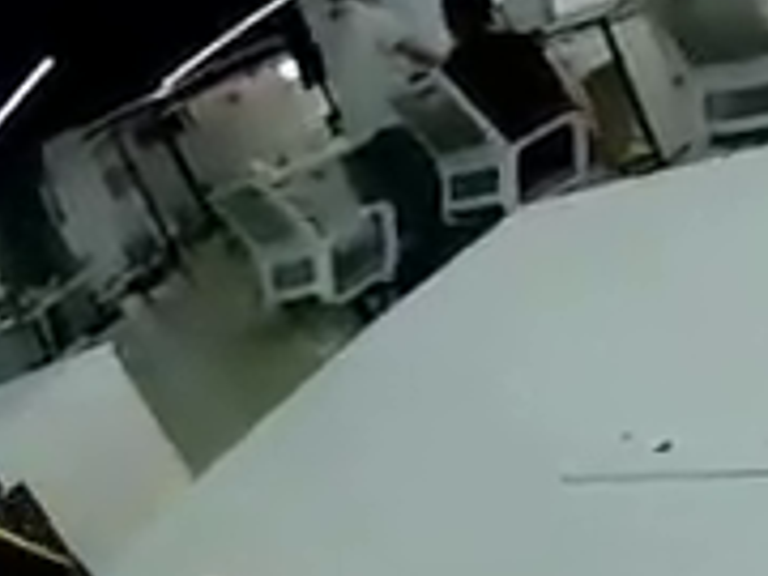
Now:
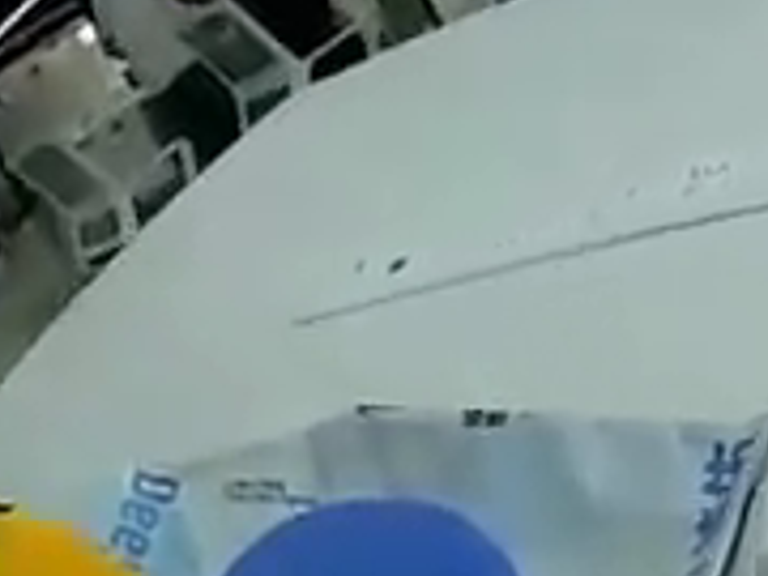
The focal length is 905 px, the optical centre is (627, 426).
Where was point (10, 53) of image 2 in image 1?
[209, 77]
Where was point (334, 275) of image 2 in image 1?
[596, 434]
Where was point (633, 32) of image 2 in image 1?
out of view
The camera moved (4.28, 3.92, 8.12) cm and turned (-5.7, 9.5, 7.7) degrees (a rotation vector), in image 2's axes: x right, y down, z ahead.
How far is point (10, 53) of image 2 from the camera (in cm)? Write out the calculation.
Same point in image 1: (209, 77)
Lens distortion: too large to triangulate
Depth ≈ 414.3 cm
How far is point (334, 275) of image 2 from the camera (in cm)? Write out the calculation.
Same point in image 1: (596, 434)
Lens distortion: too large to triangulate
Depth ≈ 45.6 cm
